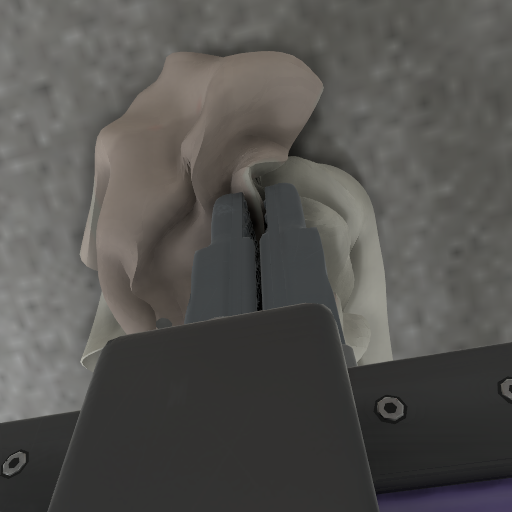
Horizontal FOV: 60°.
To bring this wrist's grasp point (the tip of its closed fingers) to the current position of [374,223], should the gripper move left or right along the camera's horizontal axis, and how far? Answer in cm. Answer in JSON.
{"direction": "right", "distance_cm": 4.5}

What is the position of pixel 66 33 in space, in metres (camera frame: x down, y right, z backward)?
(-0.087, -0.074, -0.173)

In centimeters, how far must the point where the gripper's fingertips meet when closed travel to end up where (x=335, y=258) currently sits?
3.1

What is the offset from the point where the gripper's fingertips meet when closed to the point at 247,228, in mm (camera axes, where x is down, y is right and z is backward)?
(3, -5, 20)

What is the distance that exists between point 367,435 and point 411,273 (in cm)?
13.1

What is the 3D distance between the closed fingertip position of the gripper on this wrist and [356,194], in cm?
3.8

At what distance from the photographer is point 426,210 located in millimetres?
178

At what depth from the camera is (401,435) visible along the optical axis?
0.062m

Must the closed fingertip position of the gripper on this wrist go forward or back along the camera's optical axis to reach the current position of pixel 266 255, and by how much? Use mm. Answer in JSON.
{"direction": "back", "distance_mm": 38}

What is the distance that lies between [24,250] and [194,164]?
3.94 inches

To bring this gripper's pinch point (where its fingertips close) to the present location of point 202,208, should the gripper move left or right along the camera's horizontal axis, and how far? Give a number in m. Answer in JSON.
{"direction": "left", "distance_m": 0.021}

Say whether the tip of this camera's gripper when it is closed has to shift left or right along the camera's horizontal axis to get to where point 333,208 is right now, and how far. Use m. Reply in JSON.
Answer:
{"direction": "right", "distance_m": 0.027}

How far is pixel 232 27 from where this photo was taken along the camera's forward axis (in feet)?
0.551

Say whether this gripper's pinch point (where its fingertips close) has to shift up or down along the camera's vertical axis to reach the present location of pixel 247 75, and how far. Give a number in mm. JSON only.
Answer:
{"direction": "up", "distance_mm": 45}

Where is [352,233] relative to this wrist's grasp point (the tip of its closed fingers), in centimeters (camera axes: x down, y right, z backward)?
(0.3, 3.5, -1.3)

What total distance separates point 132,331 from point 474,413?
13.1 cm

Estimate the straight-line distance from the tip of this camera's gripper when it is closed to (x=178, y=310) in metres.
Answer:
0.045

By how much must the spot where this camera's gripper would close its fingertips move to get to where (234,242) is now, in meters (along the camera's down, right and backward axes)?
(0.008, -0.008, 0.031)

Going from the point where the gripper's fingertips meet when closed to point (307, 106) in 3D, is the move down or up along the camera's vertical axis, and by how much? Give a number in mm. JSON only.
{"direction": "up", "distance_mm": 38}

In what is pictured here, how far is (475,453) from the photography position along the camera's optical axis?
0.058 meters
